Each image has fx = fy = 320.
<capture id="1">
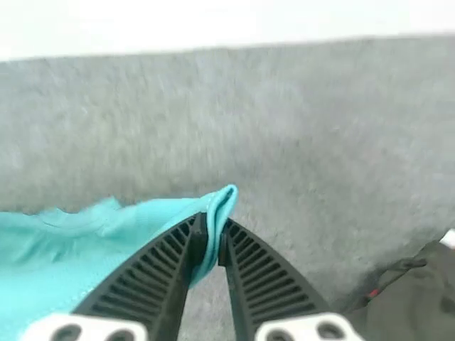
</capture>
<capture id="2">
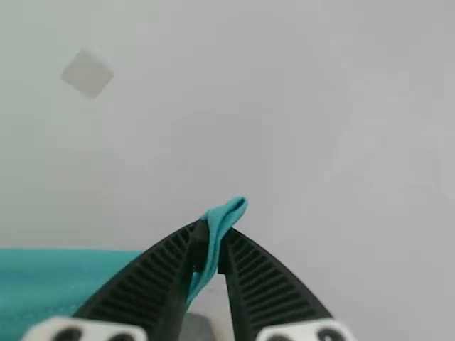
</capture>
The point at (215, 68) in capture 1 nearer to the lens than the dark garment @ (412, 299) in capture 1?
No.
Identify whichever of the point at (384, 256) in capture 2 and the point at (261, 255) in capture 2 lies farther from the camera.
The point at (384, 256) in capture 2.
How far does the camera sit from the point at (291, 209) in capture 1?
36.0 cm.
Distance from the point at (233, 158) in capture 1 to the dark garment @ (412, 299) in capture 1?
22.4 cm.
